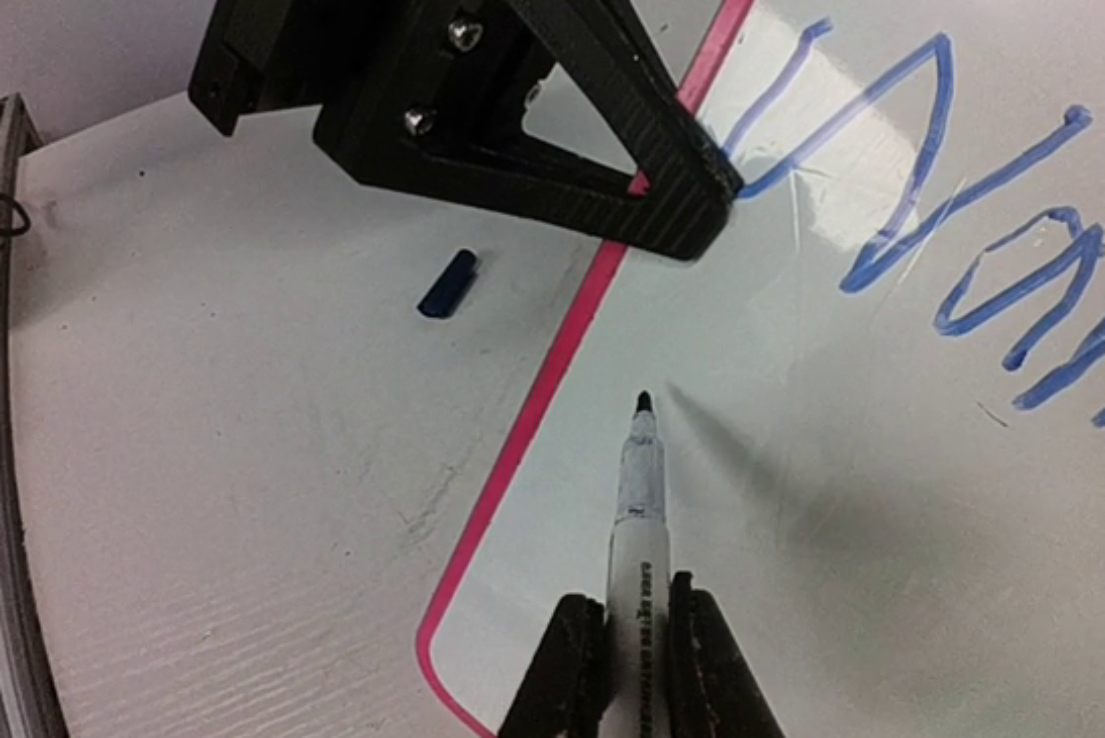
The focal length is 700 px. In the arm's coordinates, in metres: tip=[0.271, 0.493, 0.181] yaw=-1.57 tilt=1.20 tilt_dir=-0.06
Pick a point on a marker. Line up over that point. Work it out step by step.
Marker: at (635, 724)
Going straight down, the gripper lands at: (645, 620)
Error right in the image ≈ -0.003 m
Error up in the image ≈ -0.017 m
Image right, in the arm's axes = (cos(yaw), sin(yaw)) = (cos(-1.57), sin(-1.57)) = (0.001, -1.000)
Image up, in the arm's axes = (-sin(yaw), cos(yaw)) = (1.000, 0.001)
Move = error right · image right + error up · image up = -0.003 · (0.001, -1.000) + (-0.017) · (1.000, 0.001) = (-0.017, 0.003) m
New position = tip + move = (0.271, 0.493) + (-0.017, 0.003) = (0.254, 0.496) m
Distance to move = √((-0.017)² + 0.003²) = 0.017 m
Lined up before moving (within 0.02 m)? 0.017 < 0.02, so yes
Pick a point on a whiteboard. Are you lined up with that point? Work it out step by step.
Whiteboard: at (966, 383)
Going straight down, the gripper lands at: (645, 620)
Error right in the image ≈ 0.063 m
Error up in the image ≈ 0.041 m
Image right, in the arm's axes = (cos(yaw), sin(yaw)) = (cos(-1.57), sin(-1.57)) = (0.001, -1.000)
Image up, in the arm's axes = (-sin(yaw), cos(yaw)) = (1.000, 0.001)
Move = error right · image right + error up · image up = 0.063 · (0.001, -1.000) + 0.041 · (1.000, 0.001) = (0.041, -0.063) m
New position = tip + move = (0.271, 0.493) + (0.041, -0.063) = (0.312, 0.430) m
Distance to move = √(0.041² + (-0.063)²) = 0.075 m
Lined up (within 0.02 m)? 0.075 ≥ 0.02, so no
